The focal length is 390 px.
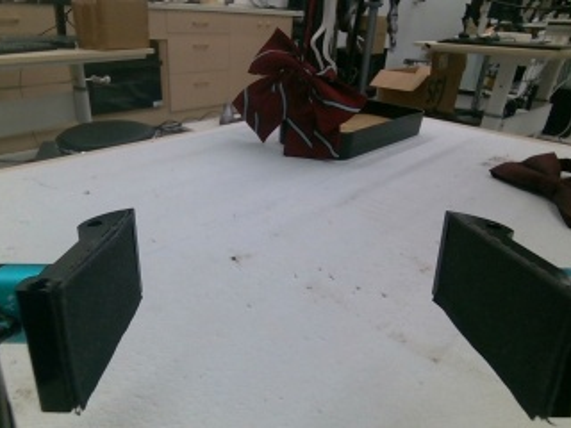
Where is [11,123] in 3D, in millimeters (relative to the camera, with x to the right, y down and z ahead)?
(-1181, -389, 1559)

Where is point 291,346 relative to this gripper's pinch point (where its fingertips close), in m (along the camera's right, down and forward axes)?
(0.003, 0.053, 0.064)

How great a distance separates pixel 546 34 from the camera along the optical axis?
1942 mm

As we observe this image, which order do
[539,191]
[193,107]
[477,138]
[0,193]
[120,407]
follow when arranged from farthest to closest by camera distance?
[193,107]
[477,138]
[539,191]
[0,193]
[120,407]

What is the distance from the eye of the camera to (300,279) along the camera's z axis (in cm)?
22.5

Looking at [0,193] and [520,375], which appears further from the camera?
[0,193]

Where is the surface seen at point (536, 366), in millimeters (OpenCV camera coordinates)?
(46, 28, 75)

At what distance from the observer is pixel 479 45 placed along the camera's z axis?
6.430 feet

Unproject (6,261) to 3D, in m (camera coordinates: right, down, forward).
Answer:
(-0.165, 0.028, 0.213)

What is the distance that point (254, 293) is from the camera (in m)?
0.21

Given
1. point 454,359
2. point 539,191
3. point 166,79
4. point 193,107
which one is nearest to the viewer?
point 454,359

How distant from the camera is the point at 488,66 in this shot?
2326 millimetres

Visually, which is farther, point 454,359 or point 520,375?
point 454,359

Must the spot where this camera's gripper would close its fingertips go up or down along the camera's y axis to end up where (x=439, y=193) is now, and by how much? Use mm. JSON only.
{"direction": "up", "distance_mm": 26}

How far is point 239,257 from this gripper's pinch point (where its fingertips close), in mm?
129

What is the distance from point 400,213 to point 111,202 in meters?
0.23

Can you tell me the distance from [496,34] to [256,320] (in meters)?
2.55

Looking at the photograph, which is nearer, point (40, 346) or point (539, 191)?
point (40, 346)

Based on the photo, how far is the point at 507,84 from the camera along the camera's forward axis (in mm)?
1949

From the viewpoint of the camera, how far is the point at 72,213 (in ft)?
0.89

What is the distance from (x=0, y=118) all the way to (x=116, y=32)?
0.63 meters

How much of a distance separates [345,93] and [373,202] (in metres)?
0.14

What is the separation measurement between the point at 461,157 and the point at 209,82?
9.094 ft

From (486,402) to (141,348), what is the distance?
145 mm

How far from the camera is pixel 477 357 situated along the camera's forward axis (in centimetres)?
18.2

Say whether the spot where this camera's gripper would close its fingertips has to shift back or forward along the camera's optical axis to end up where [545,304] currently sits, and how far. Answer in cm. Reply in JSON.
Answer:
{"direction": "back", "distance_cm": 4.1}

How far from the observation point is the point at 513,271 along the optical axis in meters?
0.08
